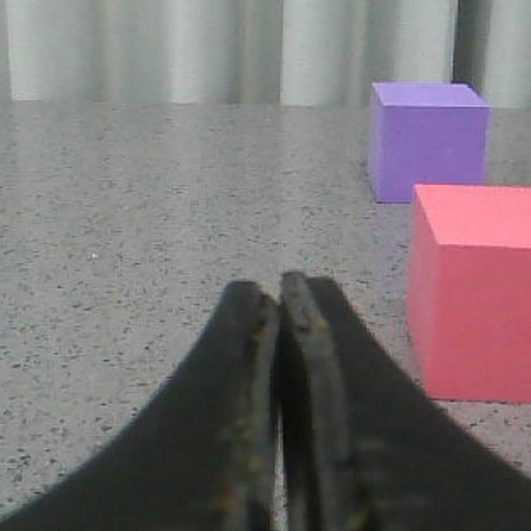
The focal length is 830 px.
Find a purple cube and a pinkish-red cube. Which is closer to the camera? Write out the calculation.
Purple cube: at (428, 128), depth: about 47.4 cm
Pinkish-red cube: at (509, 285), depth: about 28.3 cm
Depths: 28.3 < 47.4
Answer: pinkish-red cube
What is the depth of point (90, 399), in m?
0.29
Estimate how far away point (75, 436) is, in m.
0.27
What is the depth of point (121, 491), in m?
0.07
